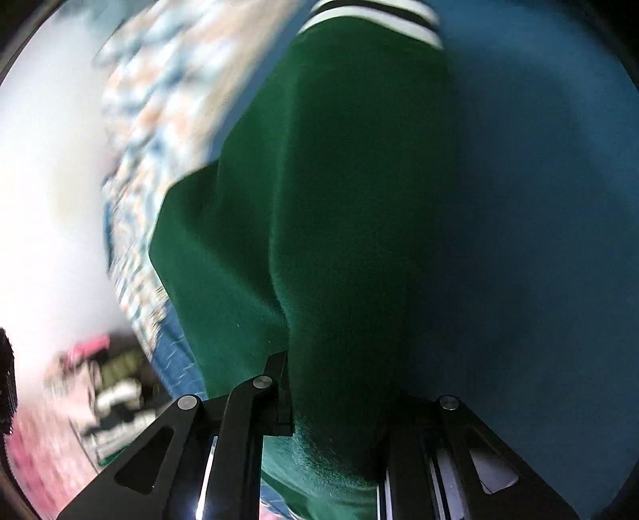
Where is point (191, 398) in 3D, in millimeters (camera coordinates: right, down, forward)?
(-41, 41, 64)

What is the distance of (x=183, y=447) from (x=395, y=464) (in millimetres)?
51

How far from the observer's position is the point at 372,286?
0.072 metres

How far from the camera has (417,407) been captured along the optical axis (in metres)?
0.063

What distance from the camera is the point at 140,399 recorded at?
4.039 ft

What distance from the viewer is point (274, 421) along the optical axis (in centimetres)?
6.2

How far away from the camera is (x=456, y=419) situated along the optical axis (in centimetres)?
5.2

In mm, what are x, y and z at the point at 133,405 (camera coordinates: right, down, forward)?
(-1240, 897, 1121)

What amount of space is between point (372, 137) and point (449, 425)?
0.297ft

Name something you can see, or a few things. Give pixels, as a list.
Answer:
- green garment (340, 239)

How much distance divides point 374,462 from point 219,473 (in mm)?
43

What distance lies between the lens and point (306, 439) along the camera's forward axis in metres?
0.062

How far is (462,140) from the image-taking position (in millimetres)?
72

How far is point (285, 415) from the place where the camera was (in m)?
0.063

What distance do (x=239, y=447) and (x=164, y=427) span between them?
2.6 cm
